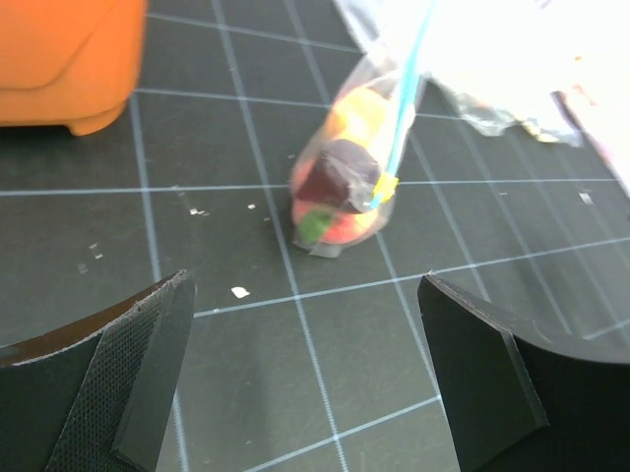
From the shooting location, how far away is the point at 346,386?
0.299 m

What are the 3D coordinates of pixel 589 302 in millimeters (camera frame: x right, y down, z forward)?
(340, 80, 475)

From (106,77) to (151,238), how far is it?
0.116 metres

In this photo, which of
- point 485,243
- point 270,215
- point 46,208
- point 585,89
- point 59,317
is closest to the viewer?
point 59,317

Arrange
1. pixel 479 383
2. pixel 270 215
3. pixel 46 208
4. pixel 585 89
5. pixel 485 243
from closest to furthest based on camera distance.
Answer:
pixel 479 383 → pixel 46 208 → pixel 270 215 → pixel 485 243 → pixel 585 89

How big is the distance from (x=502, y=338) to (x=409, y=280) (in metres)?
0.292

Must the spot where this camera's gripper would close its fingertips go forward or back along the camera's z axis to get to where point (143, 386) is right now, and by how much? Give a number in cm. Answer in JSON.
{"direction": "back", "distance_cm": 4.5}

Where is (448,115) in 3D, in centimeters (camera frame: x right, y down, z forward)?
(18.6, -17.2, 54.0)

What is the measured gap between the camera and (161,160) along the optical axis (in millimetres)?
325

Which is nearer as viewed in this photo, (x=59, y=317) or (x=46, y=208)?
(x=59, y=317)

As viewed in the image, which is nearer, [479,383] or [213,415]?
[479,383]

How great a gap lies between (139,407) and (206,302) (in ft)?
0.613

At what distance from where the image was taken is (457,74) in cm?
54.0

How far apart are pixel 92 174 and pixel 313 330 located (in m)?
0.210

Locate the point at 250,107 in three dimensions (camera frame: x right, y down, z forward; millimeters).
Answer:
(-67, -133, 393)

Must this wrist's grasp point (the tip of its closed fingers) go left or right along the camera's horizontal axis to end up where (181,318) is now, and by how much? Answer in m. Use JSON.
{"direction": "left", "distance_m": 0.044}

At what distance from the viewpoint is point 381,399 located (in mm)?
306

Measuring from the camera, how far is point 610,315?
0.481 m

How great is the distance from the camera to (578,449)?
0.067 meters

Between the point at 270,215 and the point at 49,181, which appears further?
the point at 270,215

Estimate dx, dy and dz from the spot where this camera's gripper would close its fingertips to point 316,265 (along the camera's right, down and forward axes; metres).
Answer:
(0.004, 0.005, 0.190)

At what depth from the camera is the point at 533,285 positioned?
44.6cm

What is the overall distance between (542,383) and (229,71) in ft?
1.358

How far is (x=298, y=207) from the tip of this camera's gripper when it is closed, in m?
0.156

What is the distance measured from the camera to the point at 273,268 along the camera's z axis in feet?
1.050

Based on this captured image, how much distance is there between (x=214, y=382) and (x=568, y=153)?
0.663m

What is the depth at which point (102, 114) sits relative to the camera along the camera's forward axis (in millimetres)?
300
